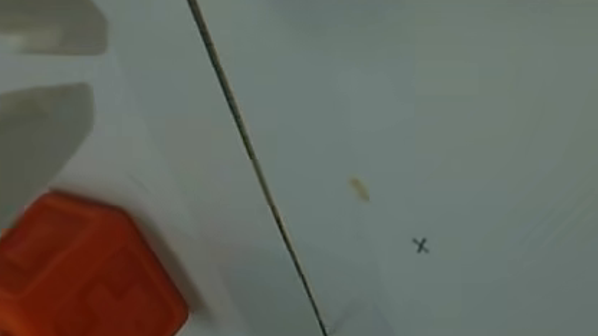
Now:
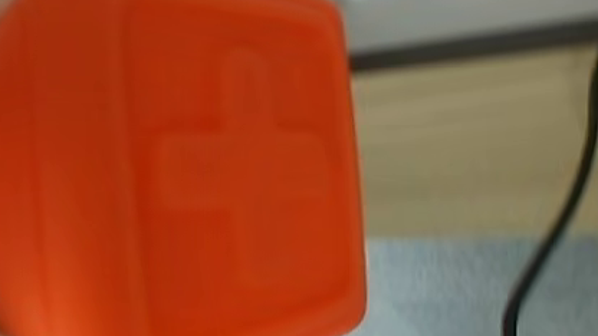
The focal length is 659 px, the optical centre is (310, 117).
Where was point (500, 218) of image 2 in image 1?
out of view
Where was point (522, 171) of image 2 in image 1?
out of view
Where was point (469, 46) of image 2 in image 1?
out of view
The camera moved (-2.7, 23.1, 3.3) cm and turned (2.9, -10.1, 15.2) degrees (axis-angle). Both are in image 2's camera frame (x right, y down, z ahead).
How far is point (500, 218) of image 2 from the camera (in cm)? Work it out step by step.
Match in image 1: out of view, so can't triangulate
Depth by eye ~ 35.8 cm
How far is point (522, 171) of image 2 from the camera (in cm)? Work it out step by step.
Match in image 1: out of view, so can't triangulate
Depth by eye ~ 32.2 cm
